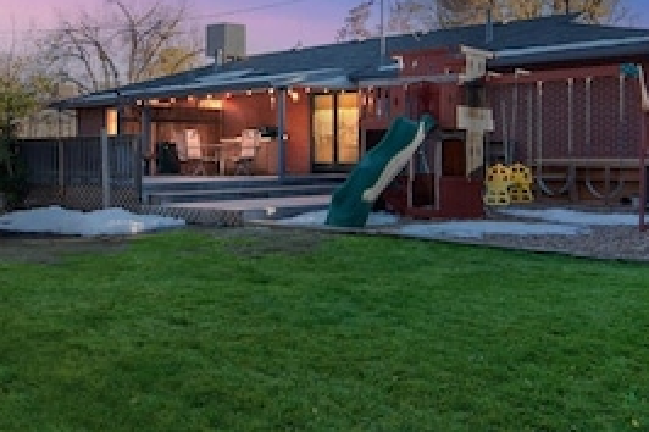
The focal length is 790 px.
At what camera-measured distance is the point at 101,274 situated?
725 centimetres

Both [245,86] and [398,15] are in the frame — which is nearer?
[245,86]

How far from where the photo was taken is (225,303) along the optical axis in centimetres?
581

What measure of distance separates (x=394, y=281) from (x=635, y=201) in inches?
372

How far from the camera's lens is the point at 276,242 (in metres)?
9.27

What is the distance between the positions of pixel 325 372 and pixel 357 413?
0.61 meters

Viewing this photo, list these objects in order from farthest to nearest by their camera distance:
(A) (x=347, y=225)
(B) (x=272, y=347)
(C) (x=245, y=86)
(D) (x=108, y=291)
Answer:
(C) (x=245, y=86) > (A) (x=347, y=225) > (D) (x=108, y=291) > (B) (x=272, y=347)

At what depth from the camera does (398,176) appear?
12.3 meters

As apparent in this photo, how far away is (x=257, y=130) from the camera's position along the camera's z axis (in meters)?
20.1

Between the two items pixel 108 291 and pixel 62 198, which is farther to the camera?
pixel 62 198

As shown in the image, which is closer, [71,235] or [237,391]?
[237,391]

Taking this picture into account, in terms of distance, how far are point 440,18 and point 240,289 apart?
29580 mm

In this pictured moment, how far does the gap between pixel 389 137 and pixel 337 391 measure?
8300mm

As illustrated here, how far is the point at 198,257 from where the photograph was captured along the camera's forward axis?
8233 millimetres

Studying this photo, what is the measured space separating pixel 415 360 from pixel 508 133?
490 inches

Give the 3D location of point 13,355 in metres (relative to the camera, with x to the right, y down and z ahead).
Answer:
(-1.83, 0.82, 4.50)

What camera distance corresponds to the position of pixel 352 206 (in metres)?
11.1

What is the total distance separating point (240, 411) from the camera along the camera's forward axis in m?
3.60

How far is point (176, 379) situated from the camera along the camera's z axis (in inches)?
158

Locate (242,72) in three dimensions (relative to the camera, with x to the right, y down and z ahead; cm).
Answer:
(-232, -402, 2169)

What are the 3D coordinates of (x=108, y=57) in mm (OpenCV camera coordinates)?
(-10286, -7529, 36190)

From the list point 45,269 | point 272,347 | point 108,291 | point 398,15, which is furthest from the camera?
point 398,15

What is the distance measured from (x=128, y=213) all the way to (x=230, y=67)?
39.6ft
